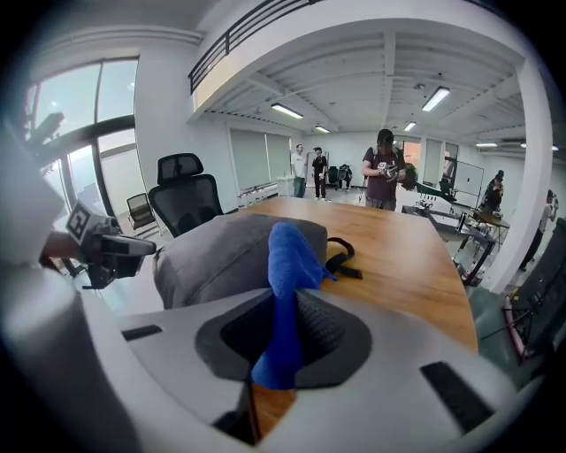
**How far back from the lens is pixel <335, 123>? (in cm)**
408.2

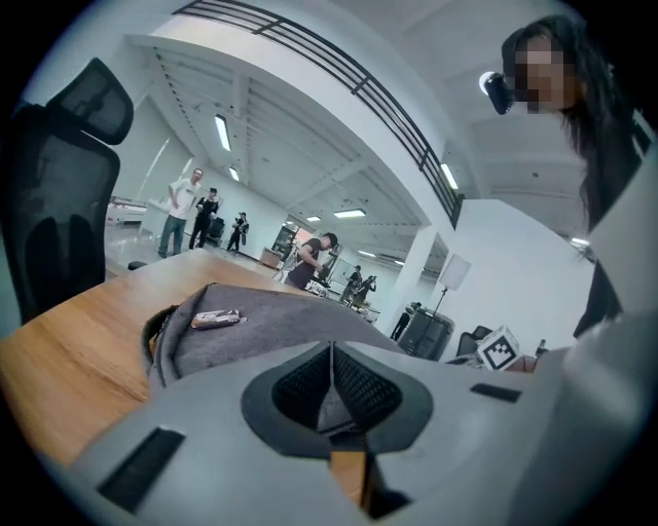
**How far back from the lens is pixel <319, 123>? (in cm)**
166.4

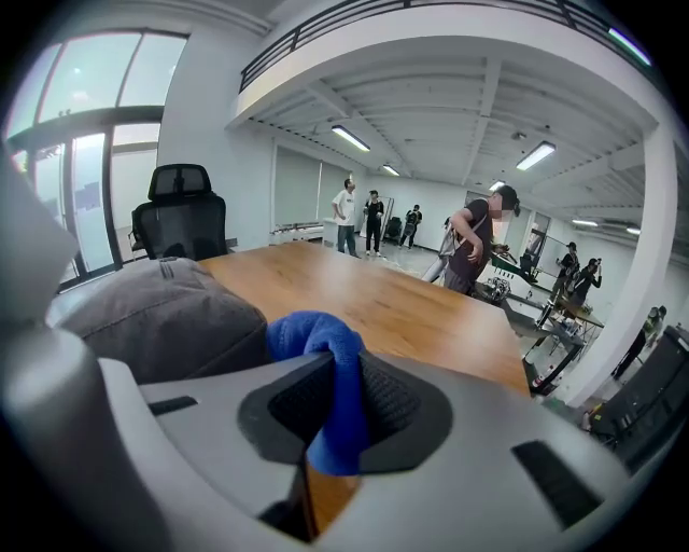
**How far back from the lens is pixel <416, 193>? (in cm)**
514.5

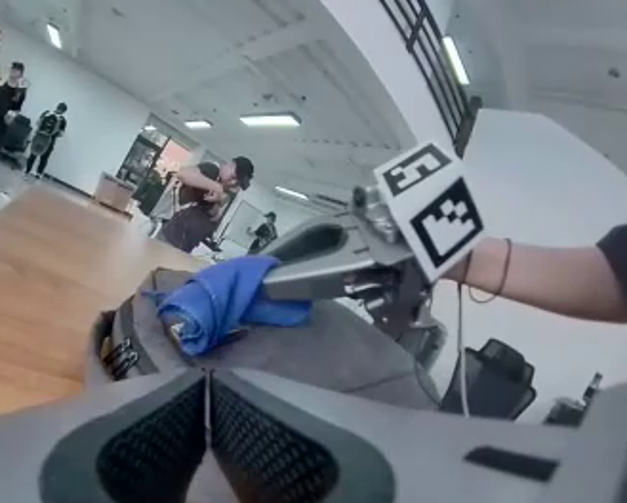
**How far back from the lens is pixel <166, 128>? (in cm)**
418.9

